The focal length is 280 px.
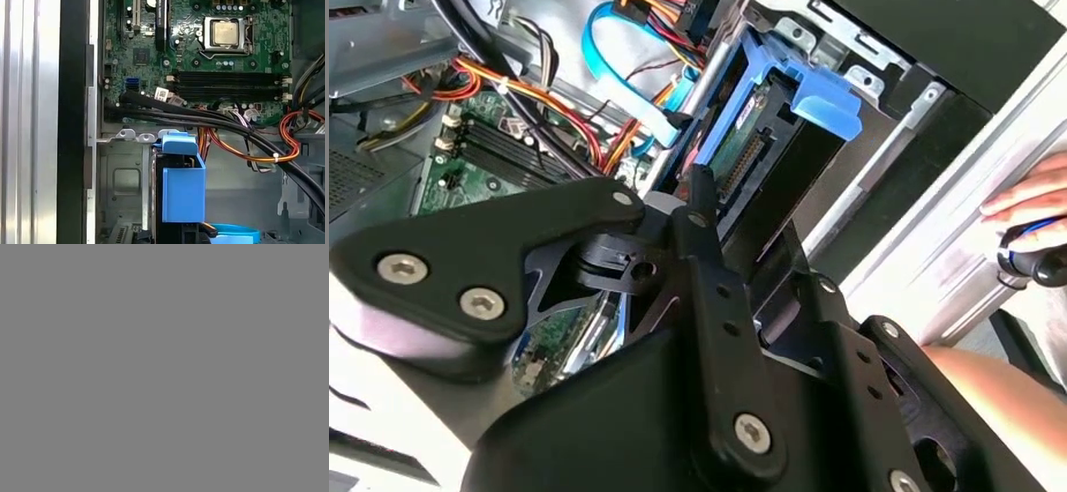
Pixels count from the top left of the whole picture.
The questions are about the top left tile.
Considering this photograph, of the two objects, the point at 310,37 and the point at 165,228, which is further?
the point at 310,37

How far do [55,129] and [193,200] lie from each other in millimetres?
296

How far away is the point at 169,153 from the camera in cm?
13.1

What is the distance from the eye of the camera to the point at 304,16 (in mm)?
354

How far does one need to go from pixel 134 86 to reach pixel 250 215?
23.4cm

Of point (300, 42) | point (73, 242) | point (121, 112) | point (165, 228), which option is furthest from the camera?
point (300, 42)

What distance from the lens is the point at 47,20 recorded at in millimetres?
381

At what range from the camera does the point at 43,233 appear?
364mm

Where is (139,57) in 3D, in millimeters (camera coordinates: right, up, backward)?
(-30, 84, -361)

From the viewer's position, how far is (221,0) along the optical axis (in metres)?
0.368

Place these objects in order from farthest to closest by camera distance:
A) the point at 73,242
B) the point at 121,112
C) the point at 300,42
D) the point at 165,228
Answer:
the point at 300,42 → the point at 121,112 → the point at 73,242 → the point at 165,228

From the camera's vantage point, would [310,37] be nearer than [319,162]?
No

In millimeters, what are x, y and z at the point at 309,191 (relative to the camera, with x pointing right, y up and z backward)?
(141, -67, -263)

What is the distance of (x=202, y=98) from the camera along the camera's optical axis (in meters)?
0.356

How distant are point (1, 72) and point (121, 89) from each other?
0.549 feet

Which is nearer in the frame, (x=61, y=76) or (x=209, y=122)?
(x=61, y=76)

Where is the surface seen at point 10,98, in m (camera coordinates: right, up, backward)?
(-0.205, 0.032, -0.370)

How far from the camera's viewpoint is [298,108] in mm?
348

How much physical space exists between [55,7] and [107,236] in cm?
31.5

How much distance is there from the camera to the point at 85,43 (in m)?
0.203

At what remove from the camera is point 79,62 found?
20.1cm

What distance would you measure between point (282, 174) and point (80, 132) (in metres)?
0.237

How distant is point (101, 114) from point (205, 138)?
0.138 meters
